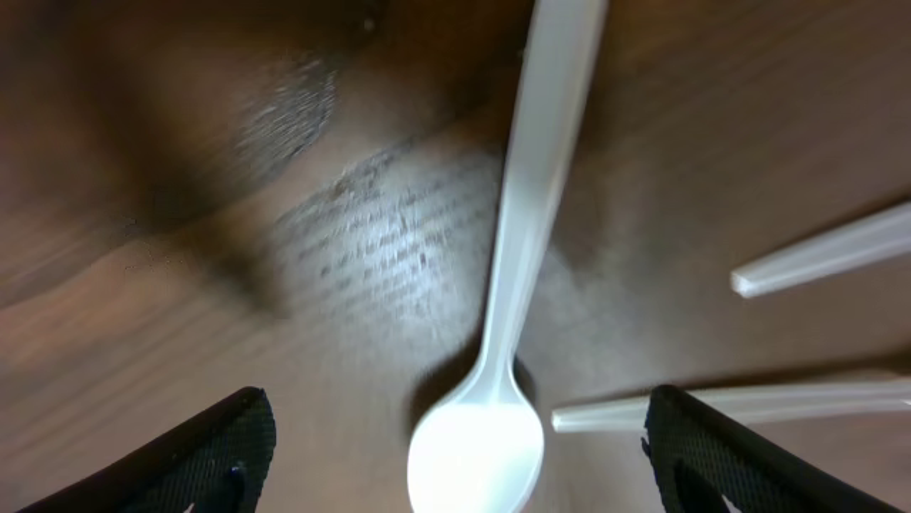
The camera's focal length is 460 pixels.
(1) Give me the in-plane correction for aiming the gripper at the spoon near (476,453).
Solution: 0.7 cm right, 3.5 cm down.
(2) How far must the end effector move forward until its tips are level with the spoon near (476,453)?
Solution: 2.4 cm.
